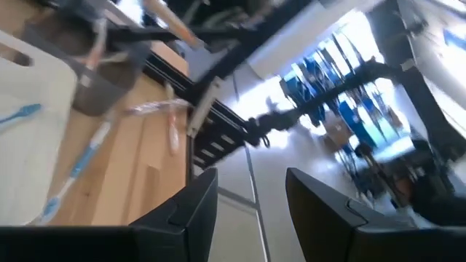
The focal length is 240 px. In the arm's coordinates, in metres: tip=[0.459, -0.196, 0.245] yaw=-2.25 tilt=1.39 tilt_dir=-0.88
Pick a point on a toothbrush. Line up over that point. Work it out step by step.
Toothbrush: at (52, 206)
Going straight down, the gripper lands: below the image
Gap right in the image ≈ -0.045 m
Gap up in the image ≈ 0.082 m
Image right, in the arm's axes = (cos(yaw), sin(yaw)) = (cos(-2.25), sin(-2.25)) = (-0.628, -0.778)
Image up, in the arm's axes = (-sin(yaw), cos(yaw)) = (0.778, -0.628)
Move = gap right × image right + gap up × image up = -0.045 × (-0.628, -0.778) + 0.082 × (0.778, -0.628) = (0.092, -0.016) m
Goal = tip + move = (0.459, -0.196) + (0.092, -0.016) = (0.551, -0.212) m
Length of the move = √(0.092² + (-0.016)²) = 0.093 m
Lined up before the move (within 0.02 m)? 0.093 ≥ 0.02, so no
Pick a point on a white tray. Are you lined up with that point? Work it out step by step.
White tray: at (39, 83)
Going straight down, the gripper lands: below the image
Gap right in the image ≈ -0.141 m
Gap up in the image ≈ 0.183 m
Image right, in the arm's axes = (cos(yaw), sin(yaw)) = (cos(-2.25), sin(-2.25)) = (-0.628, -0.778)
Image up, in the arm's axes = (-sin(yaw), cos(yaw)) = (0.778, -0.628)
Move = gap right × image right + gap up × image up = -0.141 × (-0.628, -0.778) + 0.183 × (0.778, -0.628) = (0.231, -0.005) m
Goal = tip + move = (0.459, -0.196) + (0.231, -0.005) = (0.690, -0.201) m
Length of the move = √(0.231² + (-0.005)²) = 0.231 m
Lined up (within 0.02 m)? 0.231 ≥ 0.02, so no
